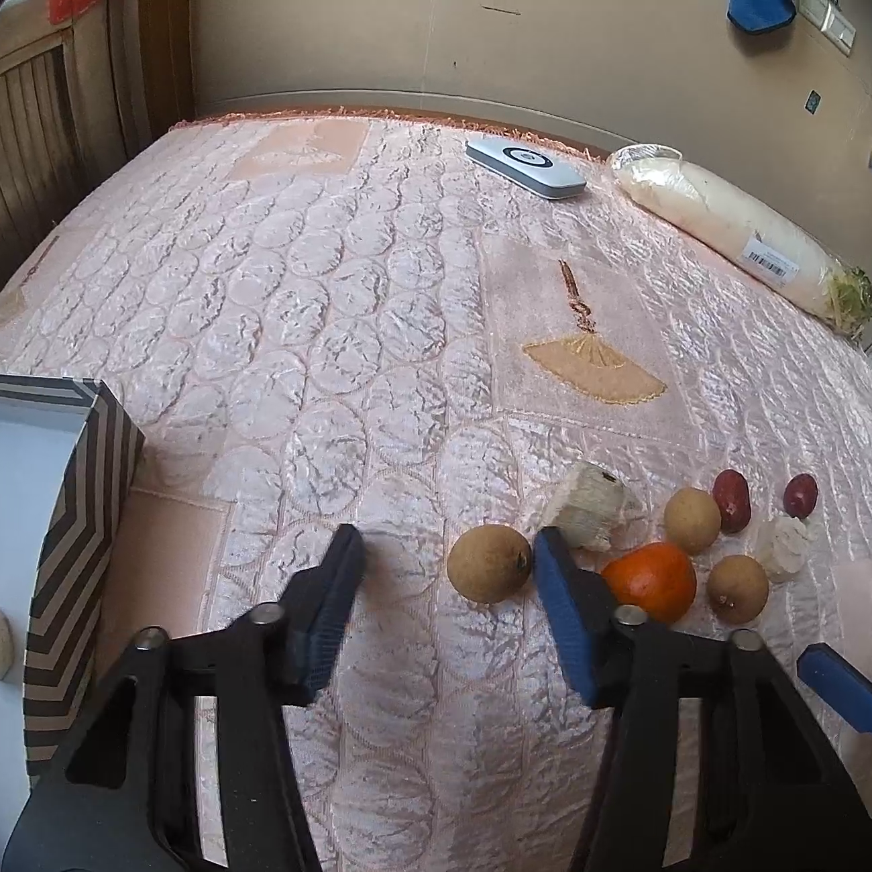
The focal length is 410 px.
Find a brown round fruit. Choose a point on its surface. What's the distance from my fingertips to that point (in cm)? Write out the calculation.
Where the fingertips would meet: pixel (445, 546), depth ≈ 13.1 cm
Brown round fruit: pixel (490, 555), depth ≈ 11.1 cm
Forward = object depth - fingertip depth = 11.1 - 13.1 = -2.0 cm
Right of the fingertips ≈ 1.3 cm
Down from the fingertips ≈ -0.2 cm
Distance = √(forward² + right² + down²) = √((-2.0)² + 1.3² + (-0.2)²) = 2.4 cm
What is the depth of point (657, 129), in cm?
45.9
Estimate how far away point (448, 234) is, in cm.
22.1
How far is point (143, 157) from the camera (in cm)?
26.7
